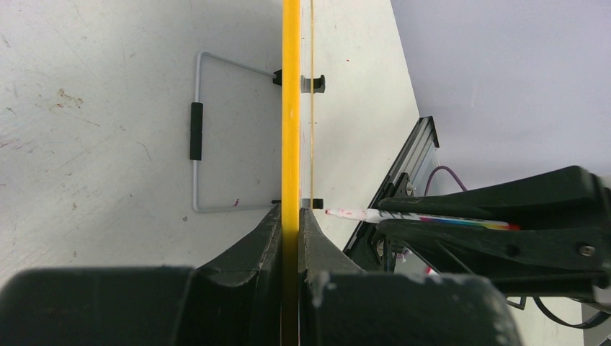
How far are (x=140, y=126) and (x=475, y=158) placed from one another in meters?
0.770

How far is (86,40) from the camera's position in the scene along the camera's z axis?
0.222 meters

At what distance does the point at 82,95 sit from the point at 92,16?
59 mm

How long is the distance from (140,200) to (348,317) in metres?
0.262

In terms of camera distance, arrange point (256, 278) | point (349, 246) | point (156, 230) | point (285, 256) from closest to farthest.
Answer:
1. point (256, 278)
2. point (285, 256)
3. point (156, 230)
4. point (349, 246)

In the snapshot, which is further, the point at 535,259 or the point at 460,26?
the point at 460,26

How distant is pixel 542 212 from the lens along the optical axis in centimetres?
19.1

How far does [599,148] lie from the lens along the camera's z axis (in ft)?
2.037

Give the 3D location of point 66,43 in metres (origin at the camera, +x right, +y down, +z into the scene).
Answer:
(-0.165, -0.092, 0.214)

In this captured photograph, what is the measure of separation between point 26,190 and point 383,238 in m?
0.517

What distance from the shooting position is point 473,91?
0.676 metres

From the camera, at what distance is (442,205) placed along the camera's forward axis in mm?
208

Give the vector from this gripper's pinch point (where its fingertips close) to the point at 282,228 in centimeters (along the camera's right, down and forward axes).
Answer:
(-0.2, 0.2, -3.8)

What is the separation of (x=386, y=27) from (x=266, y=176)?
1.392 ft

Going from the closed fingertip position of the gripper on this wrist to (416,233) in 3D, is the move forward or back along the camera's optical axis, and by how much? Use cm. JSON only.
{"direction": "forward", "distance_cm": 5.7}

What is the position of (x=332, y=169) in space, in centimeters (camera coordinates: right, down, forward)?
(4.2, -1.1, 46.1)

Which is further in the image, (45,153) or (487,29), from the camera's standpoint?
(487,29)

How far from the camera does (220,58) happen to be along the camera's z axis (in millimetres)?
308

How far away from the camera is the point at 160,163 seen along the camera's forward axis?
0.872ft

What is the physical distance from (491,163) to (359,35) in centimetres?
48.5

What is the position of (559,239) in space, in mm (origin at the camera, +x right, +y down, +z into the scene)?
(142, 35, 171)

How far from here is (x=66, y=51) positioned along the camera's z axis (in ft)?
0.701

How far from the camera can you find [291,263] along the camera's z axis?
0.356 ft

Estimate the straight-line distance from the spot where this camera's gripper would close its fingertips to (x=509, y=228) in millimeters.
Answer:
149

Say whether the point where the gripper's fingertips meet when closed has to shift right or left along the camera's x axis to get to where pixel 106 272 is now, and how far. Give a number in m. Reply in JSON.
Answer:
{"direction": "left", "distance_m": 0.017}

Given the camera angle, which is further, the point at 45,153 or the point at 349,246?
the point at 349,246

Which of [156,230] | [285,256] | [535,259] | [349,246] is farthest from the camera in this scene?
[349,246]
